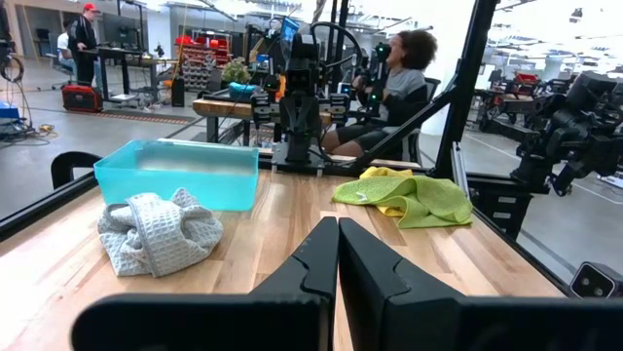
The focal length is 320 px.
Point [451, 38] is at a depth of four hundred eight centimetres.
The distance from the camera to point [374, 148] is seventy-eight centimetres.
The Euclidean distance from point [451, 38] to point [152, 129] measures four hundred seventeen centimetres.
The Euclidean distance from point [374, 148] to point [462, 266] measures thirty-eight centimetres.
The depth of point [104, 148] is three hundred thirty-seven centimetres.
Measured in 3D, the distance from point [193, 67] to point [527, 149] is four hundred thirty-two centimetres.
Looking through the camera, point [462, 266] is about forty-six centimetres away.
